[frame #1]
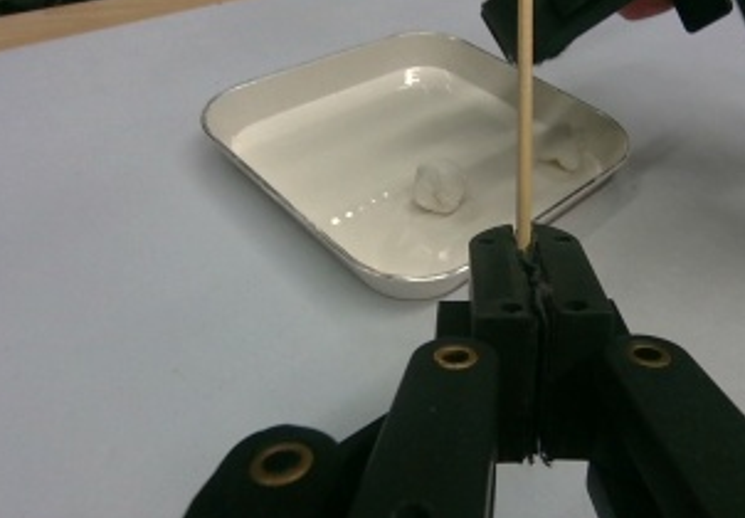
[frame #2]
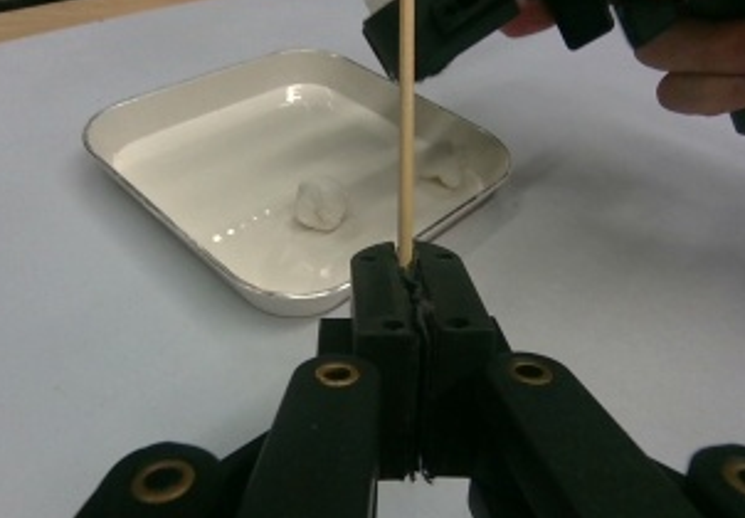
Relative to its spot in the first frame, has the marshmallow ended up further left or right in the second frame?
left
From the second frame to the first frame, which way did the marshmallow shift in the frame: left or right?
right
